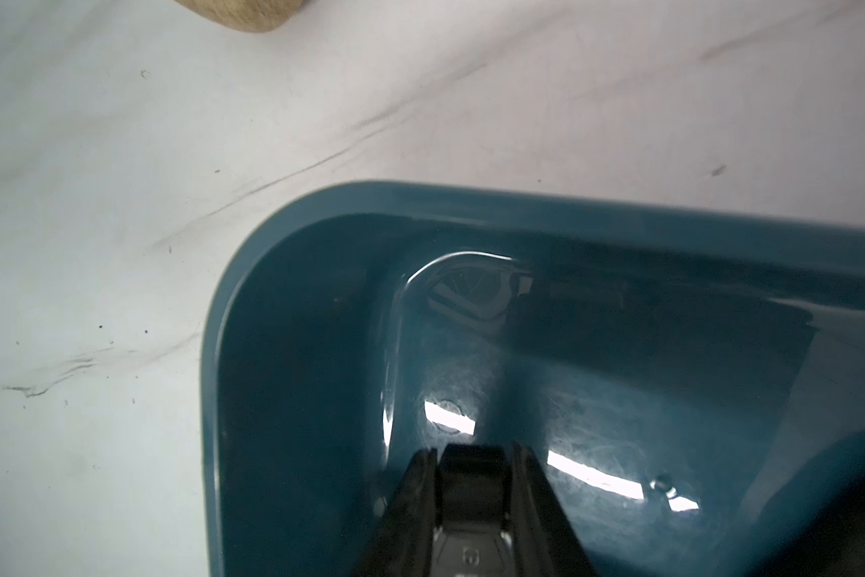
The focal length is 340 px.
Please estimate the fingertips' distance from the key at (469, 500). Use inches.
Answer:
0.3 inches.
